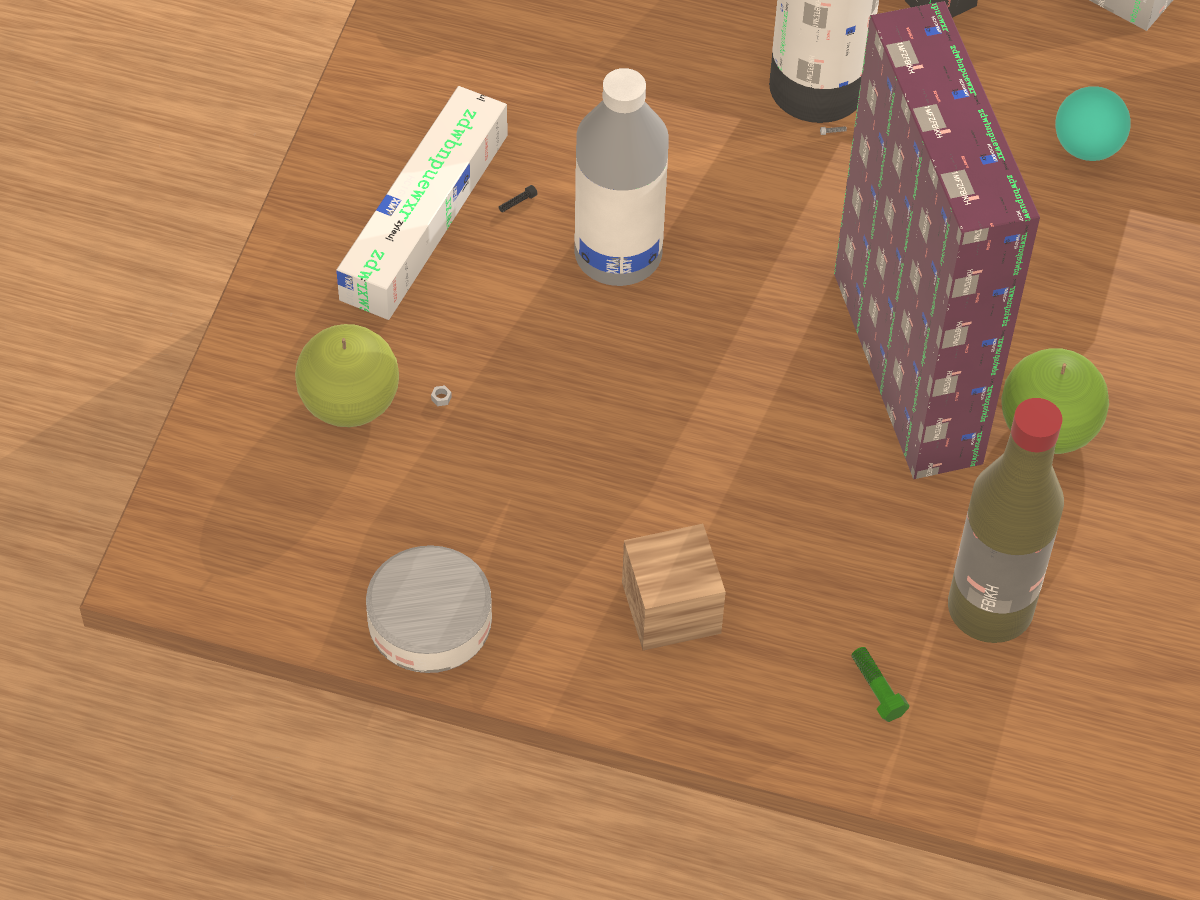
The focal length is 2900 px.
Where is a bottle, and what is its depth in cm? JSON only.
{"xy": [620, 184], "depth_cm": 205.6}
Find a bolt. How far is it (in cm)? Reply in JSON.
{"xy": [880, 686], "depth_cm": 195.4}
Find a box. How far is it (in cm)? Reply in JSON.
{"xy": [932, 238], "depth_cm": 189.2}
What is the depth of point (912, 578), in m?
2.02
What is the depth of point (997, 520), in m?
1.88
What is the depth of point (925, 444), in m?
2.03
